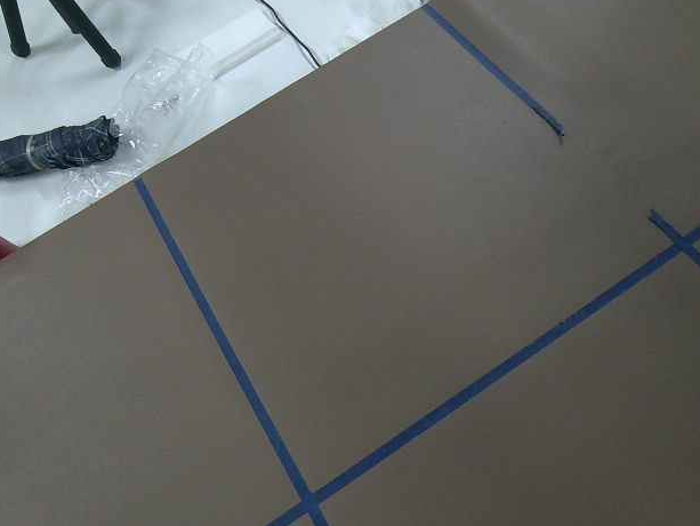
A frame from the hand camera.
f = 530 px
Input: depth check: the wrapped umbrella beyond the surface at [432, 102]? True or false? It may not be in the frame, in which case answer None.
Output: true
